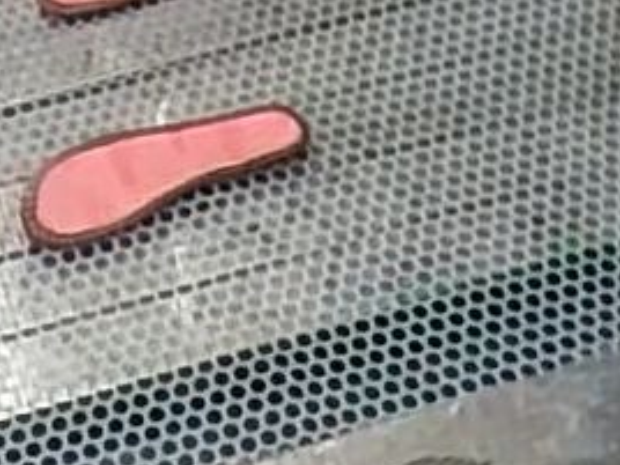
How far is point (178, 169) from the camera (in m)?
0.97
